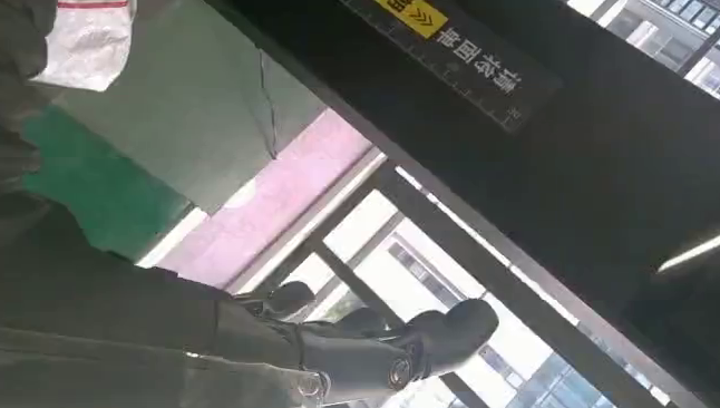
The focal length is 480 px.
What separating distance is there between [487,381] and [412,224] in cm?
98.0

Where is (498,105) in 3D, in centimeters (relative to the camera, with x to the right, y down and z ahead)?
(8.3, -5.9, 28.7)

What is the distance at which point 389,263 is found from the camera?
115.64 inches

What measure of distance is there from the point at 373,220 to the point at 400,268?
34.6cm

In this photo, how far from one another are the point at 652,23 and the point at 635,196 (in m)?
3.797

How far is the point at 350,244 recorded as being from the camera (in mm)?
3031

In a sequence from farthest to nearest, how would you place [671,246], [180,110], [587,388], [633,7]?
[633,7], [587,388], [180,110], [671,246]

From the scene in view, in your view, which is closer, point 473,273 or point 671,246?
point 671,246

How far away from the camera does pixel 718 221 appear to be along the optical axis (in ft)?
0.812

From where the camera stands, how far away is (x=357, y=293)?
293.8cm

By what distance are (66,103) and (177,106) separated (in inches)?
4.75

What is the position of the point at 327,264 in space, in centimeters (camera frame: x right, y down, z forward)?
(-20.5, 38.0, 303.9)

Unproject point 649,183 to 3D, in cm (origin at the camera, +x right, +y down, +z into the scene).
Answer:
(15.9, -1.1, 25.9)

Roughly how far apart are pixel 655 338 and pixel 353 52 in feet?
0.782

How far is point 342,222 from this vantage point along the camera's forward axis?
3096 millimetres

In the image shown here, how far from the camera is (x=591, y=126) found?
27.4cm

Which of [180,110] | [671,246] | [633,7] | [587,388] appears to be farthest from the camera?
[633,7]

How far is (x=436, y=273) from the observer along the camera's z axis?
283.7cm

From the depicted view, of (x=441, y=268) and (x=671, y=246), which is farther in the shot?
(x=441, y=268)

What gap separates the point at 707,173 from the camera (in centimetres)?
25.5

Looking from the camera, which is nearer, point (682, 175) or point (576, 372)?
point (682, 175)

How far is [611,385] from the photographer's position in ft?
7.843

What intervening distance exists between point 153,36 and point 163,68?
0.043m
